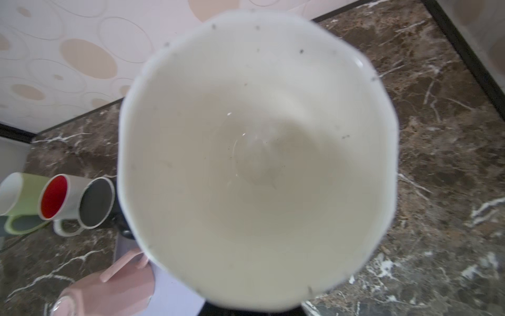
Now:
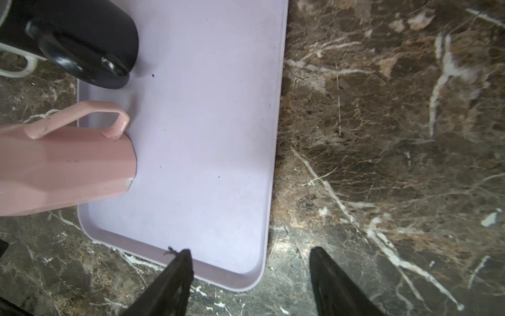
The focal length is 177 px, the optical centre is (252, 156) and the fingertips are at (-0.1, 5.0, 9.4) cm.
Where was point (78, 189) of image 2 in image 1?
[122, 311]
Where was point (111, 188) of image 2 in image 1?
[138, 307]
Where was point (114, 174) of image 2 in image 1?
[141, 295]
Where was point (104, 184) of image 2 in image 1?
[135, 305]
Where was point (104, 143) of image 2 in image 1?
[136, 274]
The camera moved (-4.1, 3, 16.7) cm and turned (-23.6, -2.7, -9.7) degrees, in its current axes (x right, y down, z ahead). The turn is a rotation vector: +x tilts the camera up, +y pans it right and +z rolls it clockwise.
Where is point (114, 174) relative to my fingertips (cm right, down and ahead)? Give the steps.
In image 1: (141, 295)
Lens distortion: small
Corrected for the turn = (141, 295) rotated by (23.6, 2.7, 9.7) degrees = (158, 185)
Parallax in x = 158 - 114 = 44 px
Pixels from centre = 158 - 252 = -94 px
Depth = (focal length * move right - pixels from centre * move ahead) / parallax = (177 * (-4.1) - (-94) * 16.7) / 44 = (-725.7 - (-1569.8)) / 44 = 844.1 / 44 = 19.2 cm
Right of the camera ~ -15.1 cm
Down from the camera ~ 1.8 cm
Offset = (right, down, depth) - fingertips = (-15.1, 1.8, 19.2) - (-0.1, 5.0, 9.4) = (-15.0, -3.2, 9.8) cm
Would closing now pinch that exact spot? no
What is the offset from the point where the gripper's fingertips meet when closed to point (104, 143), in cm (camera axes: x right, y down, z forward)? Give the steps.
In image 1: (136, 274)
Lens distortion: small
Corrected for the turn = (136, 274) rotated by (23.6, 2.7, 9.7) degrees = (153, 170)
Parallax in x = 153 - 104 = 49 px
Pixels from centre = 153 - 252 = -99 px
Depth = (focal length * move right - pixels from centre * move ahead) / parallax = (177 * (-4.1) - (-99) * 16.7) / 49 = (-725.7 - (-1653.3)) / 49 = 927.6 / 49 = 18.9 cm
Right of the camera = (x - centre x) * depth / focal length = (104 - 252) * 18.9 / 177 = -15.8 cm
Down from the camera = (y - centre y) * depth / focal length = (143 - 156) * 18.9 / 177 = -1.4 cm
Offset = (right, down, depth) - fingertips = (-15.8, -1.4, 18.9) - (-0.1, 5.0, 9.4) = (-15.7, -6.4, 9.5) cm
Would closing now pinch that exact spot? no
